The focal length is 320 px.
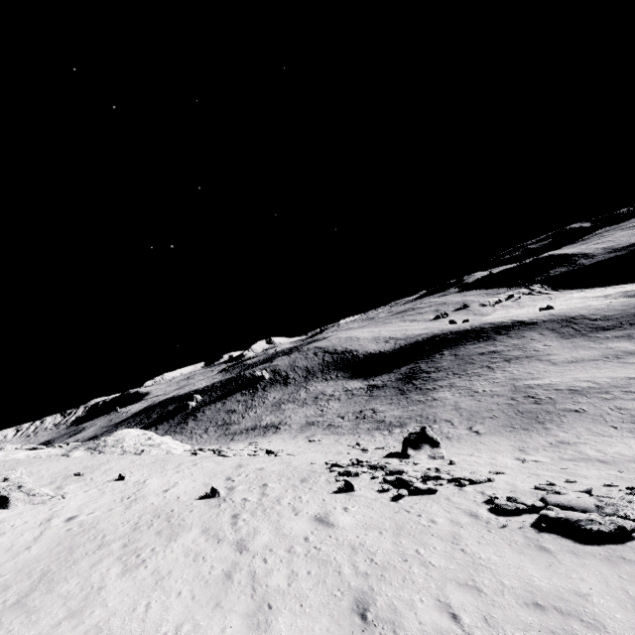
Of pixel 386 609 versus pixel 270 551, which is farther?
pixel 270 551

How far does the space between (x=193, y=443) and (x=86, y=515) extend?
59597mm

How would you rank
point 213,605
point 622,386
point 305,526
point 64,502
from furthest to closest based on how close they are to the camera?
1. point 622,386
2. point 64,502
3. point 305,526
4. point 213,605

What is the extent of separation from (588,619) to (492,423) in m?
25.5

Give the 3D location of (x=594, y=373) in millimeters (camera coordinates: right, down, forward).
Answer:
(31307, 6329, 35844)

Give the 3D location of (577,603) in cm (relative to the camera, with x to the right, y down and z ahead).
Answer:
(601, 661, 733)

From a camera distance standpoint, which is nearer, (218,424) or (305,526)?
(305,526)

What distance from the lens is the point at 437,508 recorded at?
42.0ft

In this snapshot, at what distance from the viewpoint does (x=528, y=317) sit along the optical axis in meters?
70.8

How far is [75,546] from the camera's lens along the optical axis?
11.8 metres

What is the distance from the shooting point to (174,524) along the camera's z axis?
13.1 m

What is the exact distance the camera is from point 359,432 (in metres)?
40.6

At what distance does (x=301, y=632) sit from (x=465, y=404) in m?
34.6

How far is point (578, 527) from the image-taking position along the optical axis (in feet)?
32.5

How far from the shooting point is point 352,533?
1128 cm

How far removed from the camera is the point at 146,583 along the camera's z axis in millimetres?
9461

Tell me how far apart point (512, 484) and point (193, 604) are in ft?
47.4

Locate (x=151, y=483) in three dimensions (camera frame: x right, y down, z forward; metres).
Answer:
(-9.80, 9.80, 18.72)

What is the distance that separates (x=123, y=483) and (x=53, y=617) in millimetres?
11865

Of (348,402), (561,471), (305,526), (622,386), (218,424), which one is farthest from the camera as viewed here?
(218,424)

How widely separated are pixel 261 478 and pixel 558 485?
48.5 ft

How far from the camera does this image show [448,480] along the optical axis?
647 inches

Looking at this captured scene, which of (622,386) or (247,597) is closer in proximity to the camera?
(247,597)
